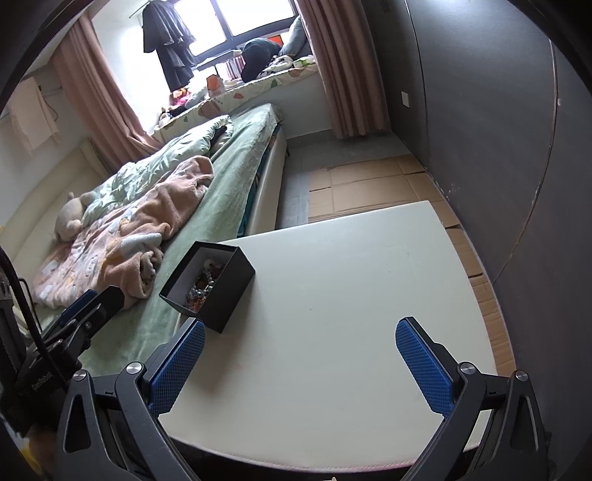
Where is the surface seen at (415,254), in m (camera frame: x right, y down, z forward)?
(0.158, -0.001, 0.283)

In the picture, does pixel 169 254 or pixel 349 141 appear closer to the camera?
pixel 169 254

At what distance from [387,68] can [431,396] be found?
165.7 cm

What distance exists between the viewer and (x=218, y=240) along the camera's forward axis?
1.700ft

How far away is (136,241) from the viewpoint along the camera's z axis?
419mm

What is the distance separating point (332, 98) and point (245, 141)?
81.4 centimetres

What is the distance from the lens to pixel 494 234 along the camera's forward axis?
542mm

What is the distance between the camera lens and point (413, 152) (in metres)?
1.187

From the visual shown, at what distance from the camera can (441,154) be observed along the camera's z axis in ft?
2.645

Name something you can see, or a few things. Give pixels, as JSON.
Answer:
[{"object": "box", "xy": [211, 285]}]

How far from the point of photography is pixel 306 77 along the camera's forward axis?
1.265 metres

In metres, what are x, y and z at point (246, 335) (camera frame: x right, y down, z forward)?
(-0.071, 0.107, 0.286)

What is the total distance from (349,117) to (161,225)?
55.88 inches

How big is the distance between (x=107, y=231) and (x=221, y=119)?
2.550 ft

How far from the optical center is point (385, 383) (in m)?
0.197

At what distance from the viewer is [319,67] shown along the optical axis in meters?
1.091

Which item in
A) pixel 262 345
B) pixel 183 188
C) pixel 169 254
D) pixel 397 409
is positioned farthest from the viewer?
pixel 183 188

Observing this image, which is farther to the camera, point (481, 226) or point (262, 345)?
point (481, 226)
